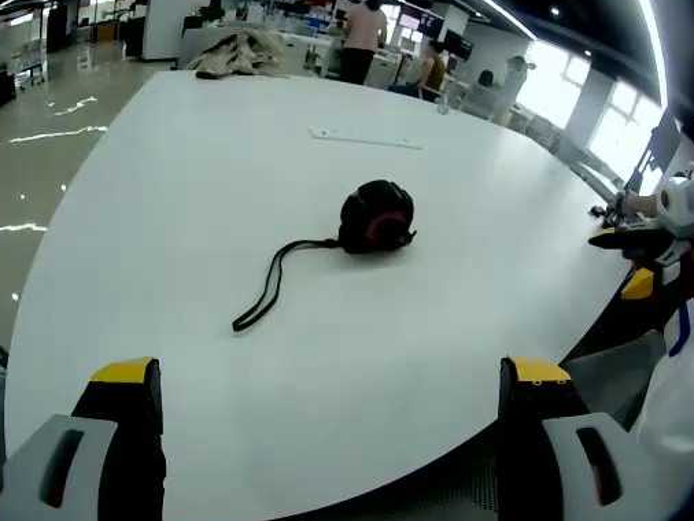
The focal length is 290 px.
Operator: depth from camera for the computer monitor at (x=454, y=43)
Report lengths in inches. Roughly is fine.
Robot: roughly 138 inches
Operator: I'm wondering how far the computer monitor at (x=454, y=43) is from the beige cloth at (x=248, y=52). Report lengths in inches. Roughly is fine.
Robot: roughly 150 inches
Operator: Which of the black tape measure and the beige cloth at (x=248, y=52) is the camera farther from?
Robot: the beige cloth
